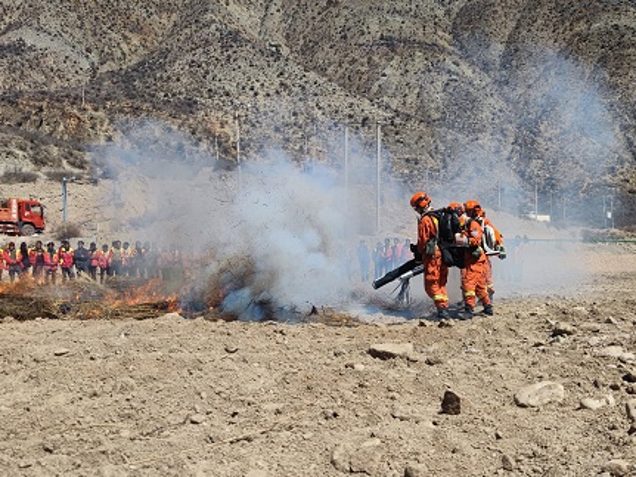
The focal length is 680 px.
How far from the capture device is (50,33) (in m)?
63.5

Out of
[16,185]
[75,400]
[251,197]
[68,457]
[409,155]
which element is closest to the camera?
[68,457]

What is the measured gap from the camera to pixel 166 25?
72540 mm

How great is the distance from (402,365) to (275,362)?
3.29 ft

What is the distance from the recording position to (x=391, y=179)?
151 feet

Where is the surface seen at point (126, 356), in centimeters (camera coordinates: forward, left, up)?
(549, 151, -94)

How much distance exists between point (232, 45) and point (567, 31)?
36.0 metres

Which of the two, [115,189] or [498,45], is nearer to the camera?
[115,189]

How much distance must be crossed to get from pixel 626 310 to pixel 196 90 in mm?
52383

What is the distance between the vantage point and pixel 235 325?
704cm

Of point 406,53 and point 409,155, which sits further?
point 406,53

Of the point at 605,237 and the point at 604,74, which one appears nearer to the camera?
the point at 605,237

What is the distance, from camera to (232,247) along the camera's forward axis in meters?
9.54

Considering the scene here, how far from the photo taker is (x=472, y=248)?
7.94m

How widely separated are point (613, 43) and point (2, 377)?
234 feet

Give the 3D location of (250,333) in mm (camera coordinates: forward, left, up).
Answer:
(6548, 645, -905)

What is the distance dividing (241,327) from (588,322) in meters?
3.57

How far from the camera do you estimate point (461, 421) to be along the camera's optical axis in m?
4.11

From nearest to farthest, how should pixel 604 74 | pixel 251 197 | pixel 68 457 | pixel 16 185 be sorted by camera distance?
pixel 68 457 < pixel 251 197 < pixel 16 185 < pixel 604 74

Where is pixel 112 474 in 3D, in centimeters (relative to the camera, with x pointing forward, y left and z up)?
(365, 107, -124)

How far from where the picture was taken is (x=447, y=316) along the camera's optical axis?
7.82 m

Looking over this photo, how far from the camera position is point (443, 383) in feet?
15.7

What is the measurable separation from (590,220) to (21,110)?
42.6 metres
